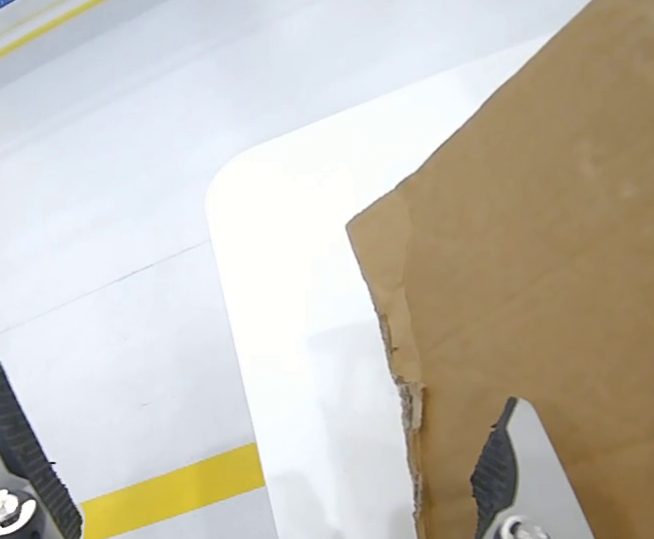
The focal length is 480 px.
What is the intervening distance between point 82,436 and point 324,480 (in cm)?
103.7

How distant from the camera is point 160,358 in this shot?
1.126m

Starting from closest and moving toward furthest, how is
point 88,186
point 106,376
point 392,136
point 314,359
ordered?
point 314,359, point 392,136, point 106,376, point 88,186

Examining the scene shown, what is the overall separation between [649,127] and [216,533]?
3.206 ft

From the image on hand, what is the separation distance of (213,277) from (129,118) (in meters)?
0.822

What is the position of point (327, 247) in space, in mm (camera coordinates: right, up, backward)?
(0, 14, -320)

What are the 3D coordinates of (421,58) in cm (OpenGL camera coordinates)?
(26.6, 59.6, -157.1)

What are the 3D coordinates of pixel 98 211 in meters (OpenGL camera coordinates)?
(-0.703, 0.188, -1.473)

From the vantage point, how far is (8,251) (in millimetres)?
1454

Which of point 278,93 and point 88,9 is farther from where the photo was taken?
point 88,9

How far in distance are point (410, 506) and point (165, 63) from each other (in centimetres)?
197.9

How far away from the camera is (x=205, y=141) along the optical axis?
1556mm

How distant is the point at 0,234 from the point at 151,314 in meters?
0.740

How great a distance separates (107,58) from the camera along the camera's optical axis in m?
2.004

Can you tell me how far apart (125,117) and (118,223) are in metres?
0.500

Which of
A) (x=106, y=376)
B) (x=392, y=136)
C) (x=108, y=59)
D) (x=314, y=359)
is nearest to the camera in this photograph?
(x=314, y=359)

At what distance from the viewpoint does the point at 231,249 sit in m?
0.334

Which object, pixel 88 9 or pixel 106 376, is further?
pixel 88 9

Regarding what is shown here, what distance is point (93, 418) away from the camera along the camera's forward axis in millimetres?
1058

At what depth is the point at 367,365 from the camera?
263mm

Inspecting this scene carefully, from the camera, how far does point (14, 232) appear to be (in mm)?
1507

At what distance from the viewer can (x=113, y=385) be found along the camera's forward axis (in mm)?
1102

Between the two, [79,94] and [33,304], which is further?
[79,94]
